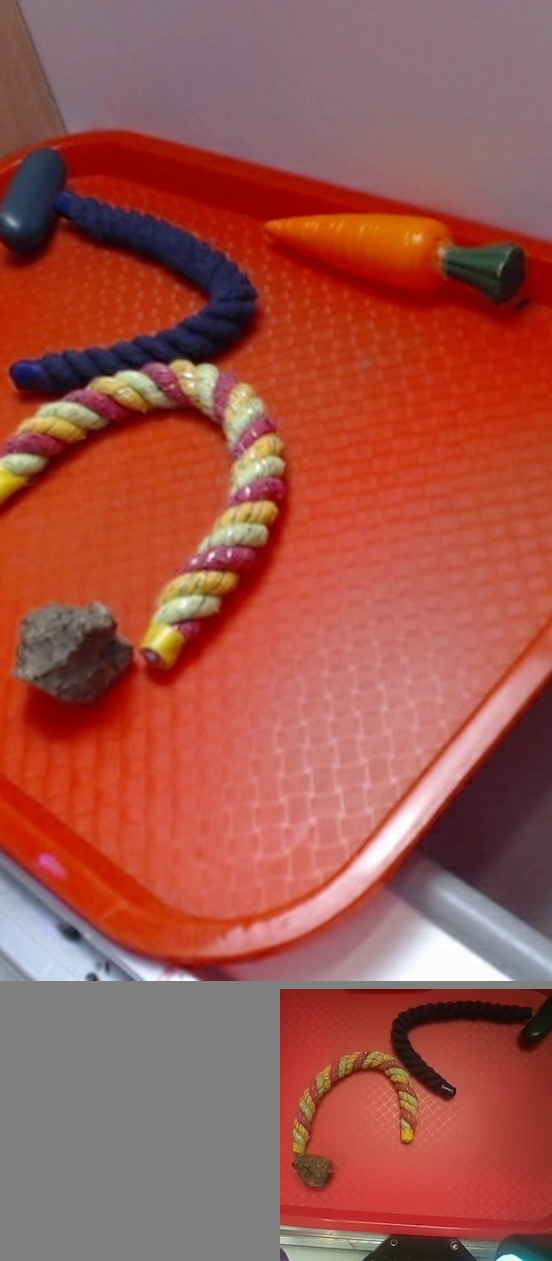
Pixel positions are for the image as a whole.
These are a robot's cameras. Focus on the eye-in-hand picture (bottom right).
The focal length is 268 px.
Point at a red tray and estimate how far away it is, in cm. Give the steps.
Location: (503, 1174)
Endpoints: (391, 991), (391, 1233)
Size in pixels = 1233 - 991 = 242 px
Physical size ≈ 26.4 cm
Depth = focal length * physical size / size in pixels = 268 * 26.4 / 242 = 29.2 cm
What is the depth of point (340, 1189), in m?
0.28
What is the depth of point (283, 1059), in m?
0.29
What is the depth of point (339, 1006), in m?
0.29
